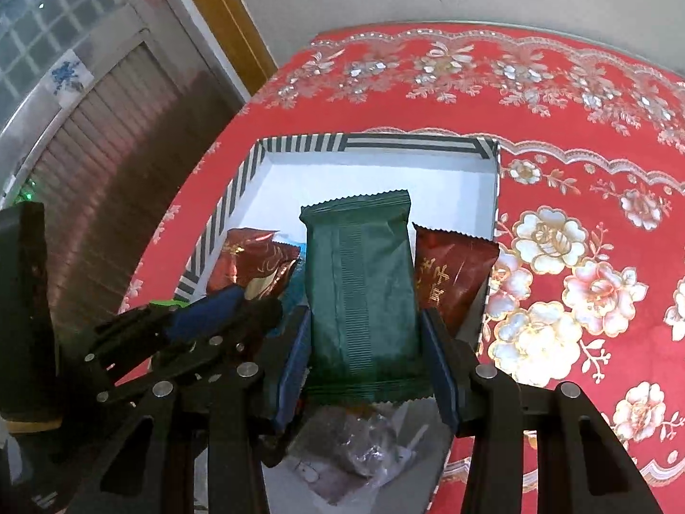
With the gripper opened to 10 centimeters, will the dark green packet at (x=359, y=266) fit between the fingers?
A: No
B: Yes
B
How much distance separates the camera from the dark green packet at (x=359, y=266)?
A: 2.8 centimeters
B: 12.2 centimeters
C: 25.6 centimeters
D: 5.8 centimeters
B
Estimate how far from the lens the red-brown packet at (x=253, y=262) is.
A: 10.0 centimeters
B: 21.0 centimeters
C: 43.9 centimeters
D: 4.8 centimeters
B
